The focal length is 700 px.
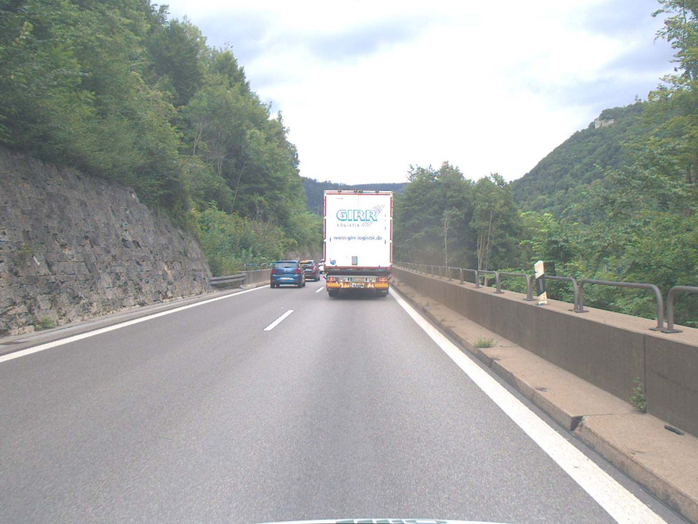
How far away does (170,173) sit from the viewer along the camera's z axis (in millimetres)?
28239

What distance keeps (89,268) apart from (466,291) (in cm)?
978

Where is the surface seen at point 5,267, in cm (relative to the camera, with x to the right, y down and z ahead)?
(-688, 10, 1416)

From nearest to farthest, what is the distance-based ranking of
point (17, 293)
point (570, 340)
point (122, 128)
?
1. point (570, 340)
2. point (17, 293)
3. point (122, 128)

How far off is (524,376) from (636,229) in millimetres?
16211

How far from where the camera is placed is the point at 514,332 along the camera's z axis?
1197 centimetres

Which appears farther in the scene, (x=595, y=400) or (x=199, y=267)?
(x=199, y=267)

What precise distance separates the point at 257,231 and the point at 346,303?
51250 mm

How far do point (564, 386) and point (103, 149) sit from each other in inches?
706

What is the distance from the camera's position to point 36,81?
1808 cm

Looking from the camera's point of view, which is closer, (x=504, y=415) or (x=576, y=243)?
(x=504, y=415)

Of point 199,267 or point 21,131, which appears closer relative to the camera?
point 21,131

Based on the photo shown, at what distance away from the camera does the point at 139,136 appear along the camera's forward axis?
1091 inches

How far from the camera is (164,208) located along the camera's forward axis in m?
29.0

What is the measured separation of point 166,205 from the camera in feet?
96.1

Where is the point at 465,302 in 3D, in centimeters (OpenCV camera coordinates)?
(289, 95, 1741)

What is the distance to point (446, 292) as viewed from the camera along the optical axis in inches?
841

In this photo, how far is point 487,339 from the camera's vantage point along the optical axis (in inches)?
461

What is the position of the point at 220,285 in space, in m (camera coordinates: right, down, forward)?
(-6.25, 1.08, 34.20)

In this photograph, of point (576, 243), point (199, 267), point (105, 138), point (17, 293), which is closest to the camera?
point (17, 293)

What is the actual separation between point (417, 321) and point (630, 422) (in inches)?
452

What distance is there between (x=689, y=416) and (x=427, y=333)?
911 cm

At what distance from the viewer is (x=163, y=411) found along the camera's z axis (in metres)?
7.15
